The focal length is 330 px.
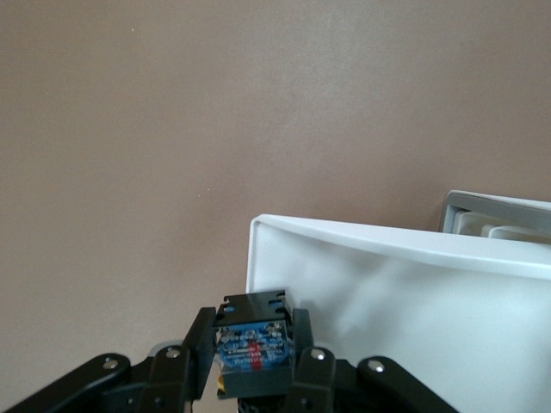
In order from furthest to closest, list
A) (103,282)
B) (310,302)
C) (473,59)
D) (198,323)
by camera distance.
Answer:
1. (103,282)
2. (473,59)
3. (310,302)
4. (198,323)

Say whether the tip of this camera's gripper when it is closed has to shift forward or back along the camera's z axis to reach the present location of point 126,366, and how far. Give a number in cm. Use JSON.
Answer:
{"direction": "back", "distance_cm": 5.4}

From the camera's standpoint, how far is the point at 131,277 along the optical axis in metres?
0.357

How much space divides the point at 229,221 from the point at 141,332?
16.4 centimetres

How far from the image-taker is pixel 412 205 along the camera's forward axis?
309 millimetres

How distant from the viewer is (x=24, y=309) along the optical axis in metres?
0.381

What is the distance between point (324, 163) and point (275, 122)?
0.196 ft

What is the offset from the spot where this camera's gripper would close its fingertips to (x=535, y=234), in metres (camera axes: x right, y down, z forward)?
(0.148, -0.046, 0.012)

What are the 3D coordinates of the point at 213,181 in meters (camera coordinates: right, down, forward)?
(-0.064, -0.026, 0.330)

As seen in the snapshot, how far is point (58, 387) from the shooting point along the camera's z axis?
0.323ft

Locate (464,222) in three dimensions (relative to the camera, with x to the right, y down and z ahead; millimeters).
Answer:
(147, 11, 260)

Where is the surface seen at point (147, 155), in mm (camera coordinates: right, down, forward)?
(-131, -53, 334)

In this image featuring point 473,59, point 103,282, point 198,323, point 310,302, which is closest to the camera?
point 198,323

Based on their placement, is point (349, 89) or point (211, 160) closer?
point (349, 89)

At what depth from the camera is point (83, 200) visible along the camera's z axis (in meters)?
0.350

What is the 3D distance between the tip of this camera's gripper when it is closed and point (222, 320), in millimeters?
26

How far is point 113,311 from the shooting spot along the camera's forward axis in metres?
0.366

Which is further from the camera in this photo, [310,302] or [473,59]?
[473,59]

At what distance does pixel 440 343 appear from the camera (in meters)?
0.154

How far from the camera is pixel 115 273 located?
358 millimetres

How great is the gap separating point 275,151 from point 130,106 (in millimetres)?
151

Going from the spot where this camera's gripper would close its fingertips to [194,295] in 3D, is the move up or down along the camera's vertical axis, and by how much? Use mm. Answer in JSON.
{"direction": "down", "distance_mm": 33}

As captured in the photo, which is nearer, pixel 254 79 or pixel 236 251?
pixel 254 79

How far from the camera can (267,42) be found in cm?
30.3

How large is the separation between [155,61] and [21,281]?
0.290 meters

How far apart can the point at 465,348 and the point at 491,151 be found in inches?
8.23

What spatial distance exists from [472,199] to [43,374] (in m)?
0.491
